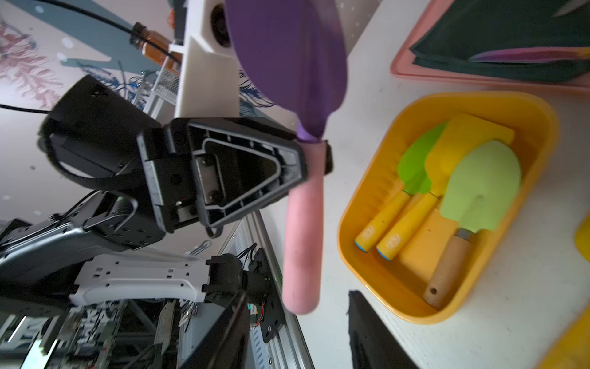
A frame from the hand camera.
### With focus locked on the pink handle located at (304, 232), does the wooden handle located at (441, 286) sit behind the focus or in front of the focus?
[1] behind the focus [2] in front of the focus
[1]

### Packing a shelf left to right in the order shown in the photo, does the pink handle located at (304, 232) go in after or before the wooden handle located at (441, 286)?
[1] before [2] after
[1]

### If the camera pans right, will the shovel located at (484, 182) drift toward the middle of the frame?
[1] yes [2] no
[1]

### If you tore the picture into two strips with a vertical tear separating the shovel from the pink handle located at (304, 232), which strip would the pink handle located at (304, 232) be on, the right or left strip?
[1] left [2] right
[1]

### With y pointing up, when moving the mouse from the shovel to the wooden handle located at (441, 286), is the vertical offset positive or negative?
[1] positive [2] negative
[2]

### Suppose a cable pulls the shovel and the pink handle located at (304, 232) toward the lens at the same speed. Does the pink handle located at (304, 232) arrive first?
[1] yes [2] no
[1]

